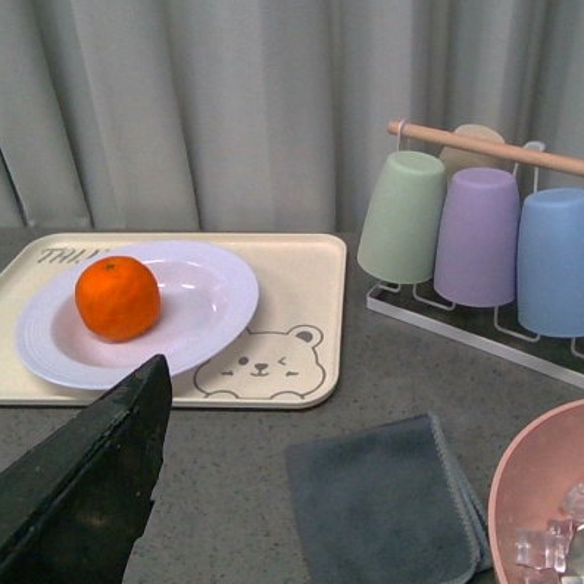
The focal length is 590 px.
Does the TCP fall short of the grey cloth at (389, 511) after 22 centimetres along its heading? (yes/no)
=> no
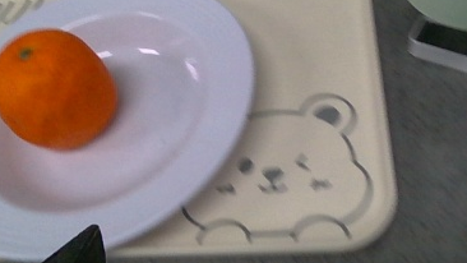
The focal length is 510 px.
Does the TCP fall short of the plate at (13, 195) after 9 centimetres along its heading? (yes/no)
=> yes
